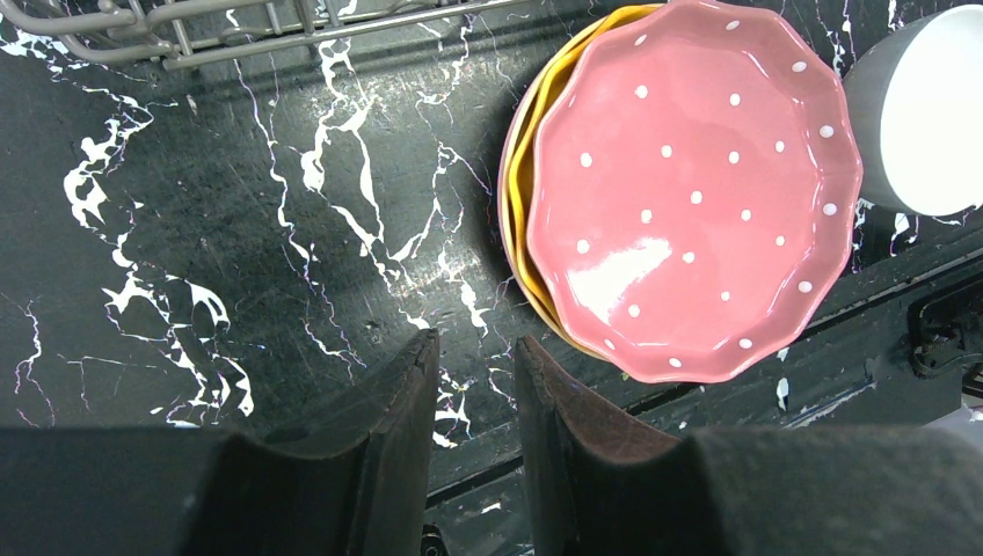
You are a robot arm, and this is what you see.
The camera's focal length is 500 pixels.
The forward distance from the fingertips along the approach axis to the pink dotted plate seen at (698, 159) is 6 inches.
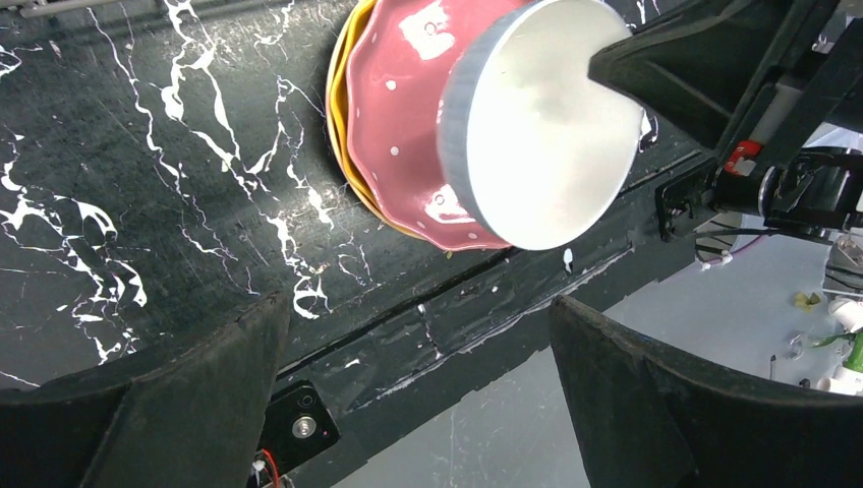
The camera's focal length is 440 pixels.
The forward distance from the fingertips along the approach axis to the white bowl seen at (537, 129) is 5 inches.
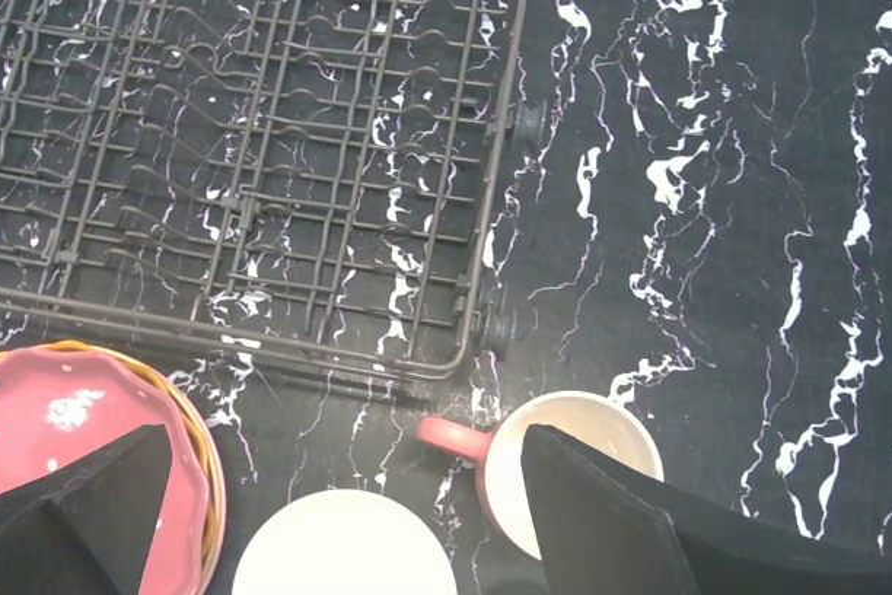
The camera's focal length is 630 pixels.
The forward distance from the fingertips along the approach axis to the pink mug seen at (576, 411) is 4 inches.
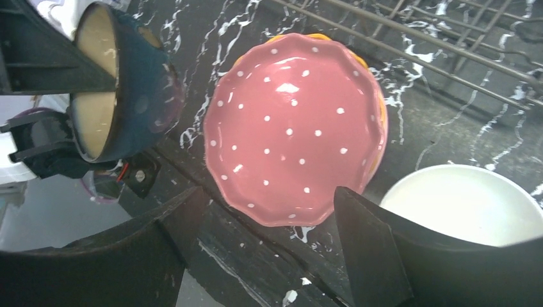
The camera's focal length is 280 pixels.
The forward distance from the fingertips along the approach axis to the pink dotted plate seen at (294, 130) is 5 inches.
